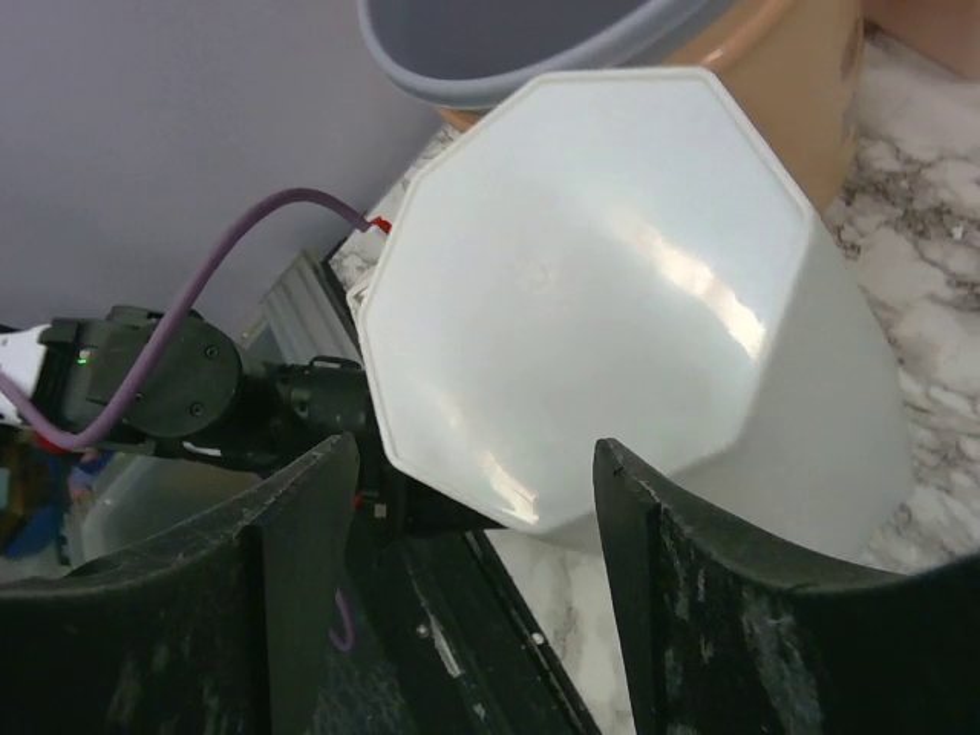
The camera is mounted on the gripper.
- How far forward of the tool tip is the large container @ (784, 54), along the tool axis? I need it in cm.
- That'd be 19.3 cm.
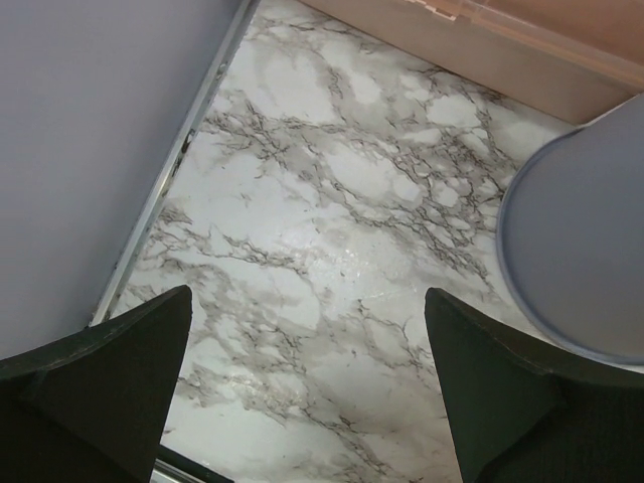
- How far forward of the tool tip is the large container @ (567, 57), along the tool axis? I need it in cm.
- That'd be 25.3 cm.
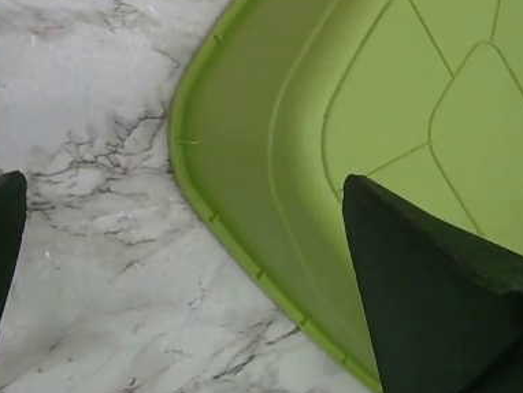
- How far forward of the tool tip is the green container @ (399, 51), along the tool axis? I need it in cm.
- That'd be 11.8 cm.
